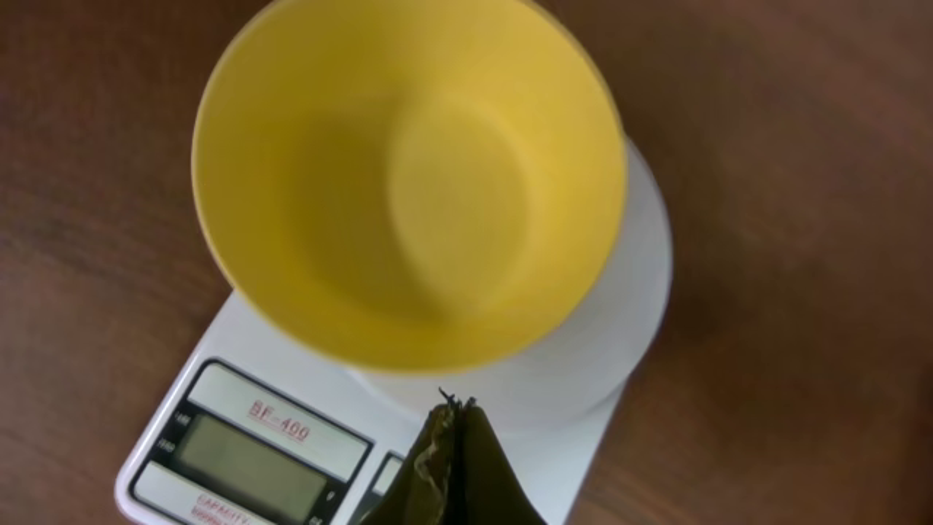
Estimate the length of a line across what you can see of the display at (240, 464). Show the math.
Actual size ~ 5.1 cm
Endpoints: (185, 437), (314, 502)
Apparent size = sqrt((314 - 185)**2 + (502 - 437)**2) = 144 px
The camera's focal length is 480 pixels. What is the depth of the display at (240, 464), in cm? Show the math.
Distance from the camera = focal length * actual size / apparent size = 480 * 5.1 / 144 = 17.0 cm
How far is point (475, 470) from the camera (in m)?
0.067
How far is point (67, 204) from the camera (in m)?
0.190
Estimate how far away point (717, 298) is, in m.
0.232
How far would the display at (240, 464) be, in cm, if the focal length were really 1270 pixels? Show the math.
Distance from the camera = focal length * actual size / apparent size = 1270 * 5.1 / 144 = 45.0 cm
